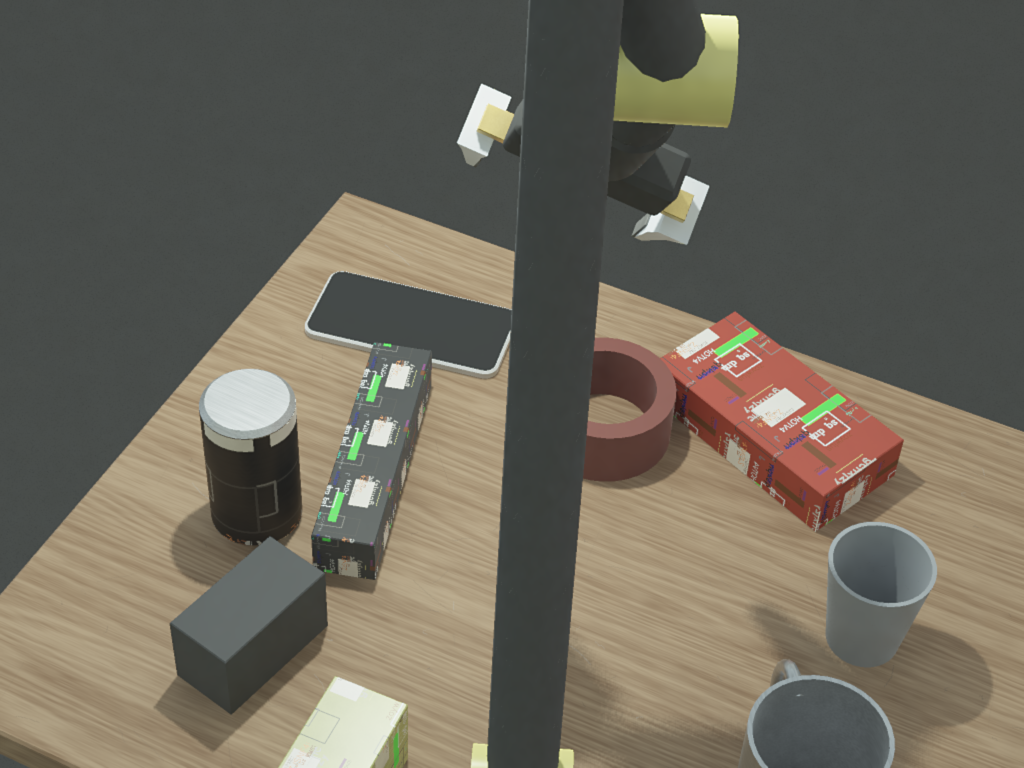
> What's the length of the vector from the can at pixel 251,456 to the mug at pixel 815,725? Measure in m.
The distance is about 0.42 m.
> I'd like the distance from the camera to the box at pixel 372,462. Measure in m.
The depth is 1.40 m.
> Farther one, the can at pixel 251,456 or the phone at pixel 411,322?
The phone lies farther out.
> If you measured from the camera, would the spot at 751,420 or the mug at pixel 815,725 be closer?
I'd say the mug at pixel 815,725.
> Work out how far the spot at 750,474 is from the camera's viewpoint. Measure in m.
1.45 m or so.
